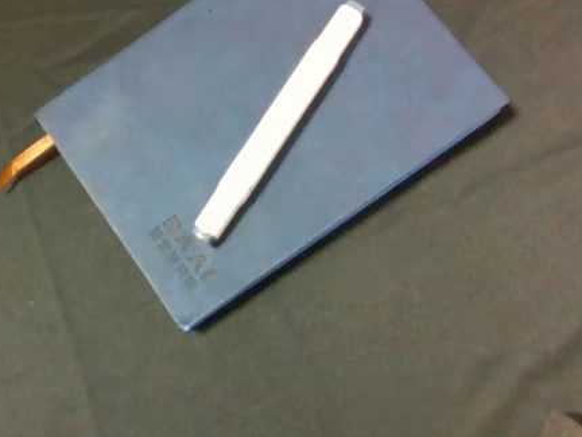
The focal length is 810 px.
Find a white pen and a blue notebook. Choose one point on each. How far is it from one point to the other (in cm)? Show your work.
White pen: pixel (325, 53), depth ~ 42.8 cm
Blue notebook: pixel (154, 124), depth ~ 44.7 cm
Gap across the image ~ 9.6 cm
Depth gap = 44.7 - 42.8 = 1.9 cm
Distance = sqrt(gap across the image**2 + depth gap**2) = sqrt(9.6**2 + 1.9**2) = 9.8 cm
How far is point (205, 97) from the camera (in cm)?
44.5
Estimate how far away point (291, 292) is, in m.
0.438
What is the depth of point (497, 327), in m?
0.420
